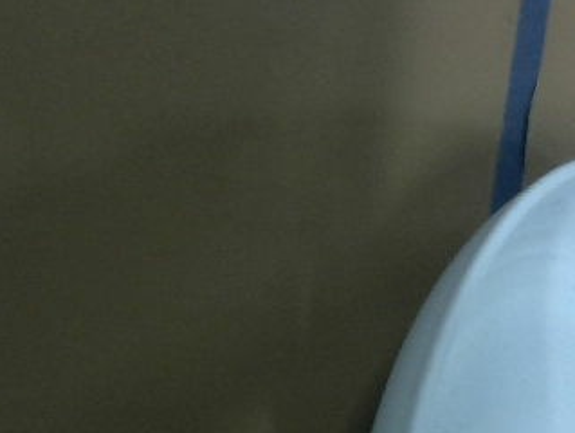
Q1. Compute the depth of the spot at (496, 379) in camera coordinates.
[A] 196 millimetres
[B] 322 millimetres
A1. [A]

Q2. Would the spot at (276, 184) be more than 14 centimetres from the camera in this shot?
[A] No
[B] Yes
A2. [B]

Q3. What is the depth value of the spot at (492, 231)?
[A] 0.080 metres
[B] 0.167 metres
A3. [B]

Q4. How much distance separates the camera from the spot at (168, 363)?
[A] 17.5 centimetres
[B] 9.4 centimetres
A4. [A]

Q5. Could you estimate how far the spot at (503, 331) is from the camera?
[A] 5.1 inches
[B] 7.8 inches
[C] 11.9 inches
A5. [B]

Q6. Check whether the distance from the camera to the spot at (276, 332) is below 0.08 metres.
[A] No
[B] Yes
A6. [A]

